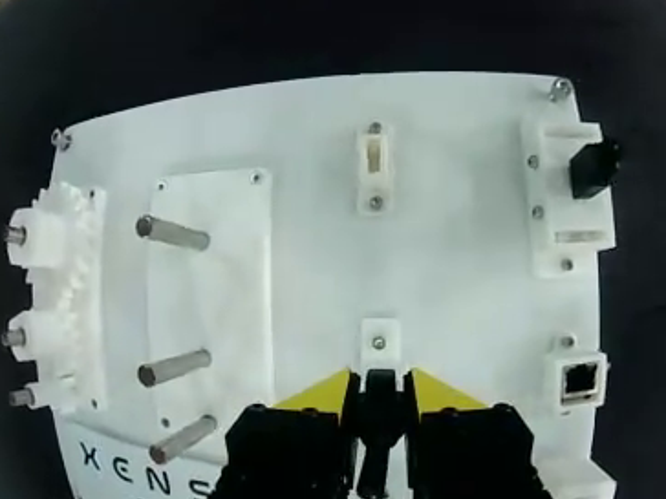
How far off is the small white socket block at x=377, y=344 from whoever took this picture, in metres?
I'd say 0.15 m.
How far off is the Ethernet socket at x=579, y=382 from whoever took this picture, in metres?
I'd say 0.12 m.
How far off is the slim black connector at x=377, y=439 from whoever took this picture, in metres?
I'd say 0.09 m.
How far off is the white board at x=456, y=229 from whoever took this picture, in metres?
I'd say 0.15 m.
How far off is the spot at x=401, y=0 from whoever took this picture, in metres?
I'd say 0.17 m.
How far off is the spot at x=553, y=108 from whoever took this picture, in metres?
I'd say 0.14 m.
